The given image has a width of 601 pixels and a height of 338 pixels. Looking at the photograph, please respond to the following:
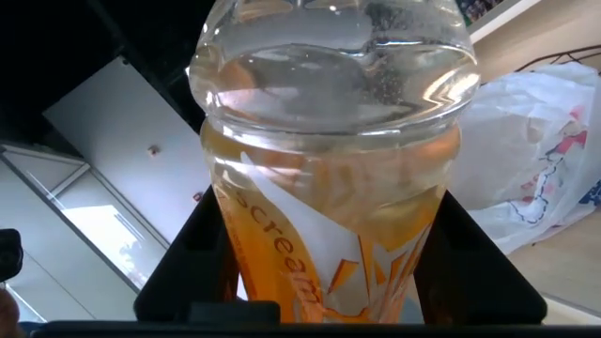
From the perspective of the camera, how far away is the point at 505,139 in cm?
51.2

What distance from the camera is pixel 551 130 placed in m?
0.443

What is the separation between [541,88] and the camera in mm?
414

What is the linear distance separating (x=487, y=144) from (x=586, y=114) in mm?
156

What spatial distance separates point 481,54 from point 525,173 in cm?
46.7

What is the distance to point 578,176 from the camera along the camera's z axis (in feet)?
0.956

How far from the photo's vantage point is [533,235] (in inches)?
12.28

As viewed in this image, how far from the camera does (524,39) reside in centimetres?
67.1

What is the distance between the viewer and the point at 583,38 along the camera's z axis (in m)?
0.583

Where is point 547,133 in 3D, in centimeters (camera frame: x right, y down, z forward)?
(36.7, -5.3, 45.1)

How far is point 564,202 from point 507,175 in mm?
195

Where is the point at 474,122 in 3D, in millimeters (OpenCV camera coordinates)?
(289, -78, 506)

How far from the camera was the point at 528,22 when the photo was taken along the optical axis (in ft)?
2.086

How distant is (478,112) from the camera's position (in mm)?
494

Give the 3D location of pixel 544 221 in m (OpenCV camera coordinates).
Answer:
(0.240, 0.051, 0.300)

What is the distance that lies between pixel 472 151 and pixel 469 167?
0.095 feet

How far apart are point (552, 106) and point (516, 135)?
0.093m
